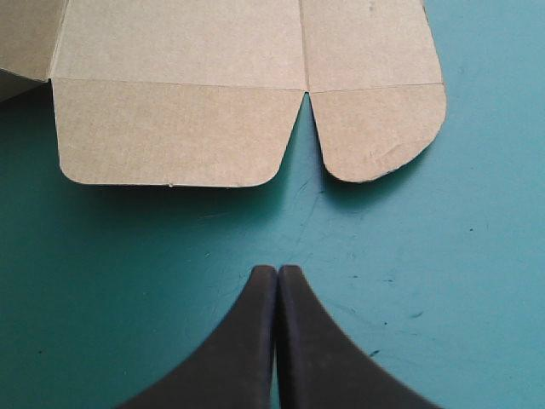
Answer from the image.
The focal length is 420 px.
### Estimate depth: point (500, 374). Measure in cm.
~22.3 cm

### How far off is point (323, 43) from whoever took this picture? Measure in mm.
~330 mm

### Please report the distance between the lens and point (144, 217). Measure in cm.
~27.6 cm

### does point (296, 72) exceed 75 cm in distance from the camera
no

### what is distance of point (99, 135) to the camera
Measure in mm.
~261 mm

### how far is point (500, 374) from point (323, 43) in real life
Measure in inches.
~9.8 in

